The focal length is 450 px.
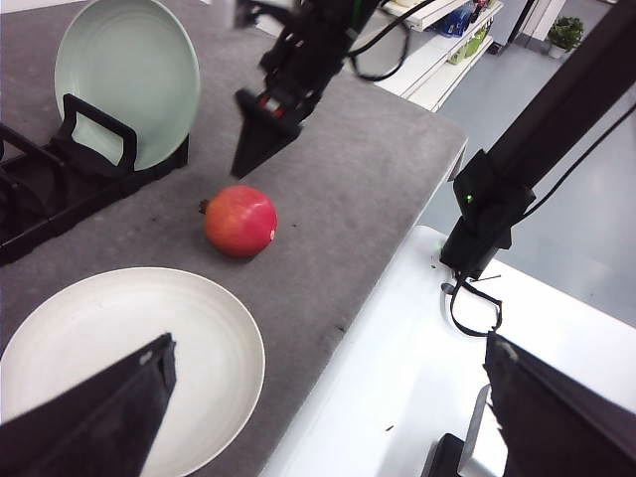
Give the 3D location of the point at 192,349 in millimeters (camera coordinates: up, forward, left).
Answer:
(-104, 421, 129)

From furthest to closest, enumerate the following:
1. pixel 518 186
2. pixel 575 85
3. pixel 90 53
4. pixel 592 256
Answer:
1. pixel 592 256
2. pixel 90 53
3. pixel 518 186
4. pixel 575 85

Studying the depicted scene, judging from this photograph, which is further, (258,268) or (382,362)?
(258,268)

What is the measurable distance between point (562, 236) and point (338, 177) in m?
1.919

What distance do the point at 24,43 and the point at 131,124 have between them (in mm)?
359

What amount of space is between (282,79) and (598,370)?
49.0 centimetres

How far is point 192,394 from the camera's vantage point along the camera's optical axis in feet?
1.284

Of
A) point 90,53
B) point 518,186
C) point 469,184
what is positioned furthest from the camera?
point 90,53

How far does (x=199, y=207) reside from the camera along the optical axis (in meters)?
0.565

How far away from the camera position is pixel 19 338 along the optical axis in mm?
364

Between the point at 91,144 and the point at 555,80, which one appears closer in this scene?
the point at 555,80

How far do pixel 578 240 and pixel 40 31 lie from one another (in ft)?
7.526

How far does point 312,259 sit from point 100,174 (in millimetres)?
265

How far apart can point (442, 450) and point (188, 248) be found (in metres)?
0.333

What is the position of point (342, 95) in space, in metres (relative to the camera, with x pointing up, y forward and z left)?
(0.284, 0.905, -0.023)

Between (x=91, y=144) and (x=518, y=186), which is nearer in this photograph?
(x=518, y=186)

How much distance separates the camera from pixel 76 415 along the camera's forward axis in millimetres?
83

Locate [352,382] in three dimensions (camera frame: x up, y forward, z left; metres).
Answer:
(-0.142, 0.445, -0.021)

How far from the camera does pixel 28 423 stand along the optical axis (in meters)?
0.080

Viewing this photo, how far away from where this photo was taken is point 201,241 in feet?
1.720

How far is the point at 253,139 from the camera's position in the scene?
0.465 metres

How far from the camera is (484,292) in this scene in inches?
23.09

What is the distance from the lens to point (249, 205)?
489 mm
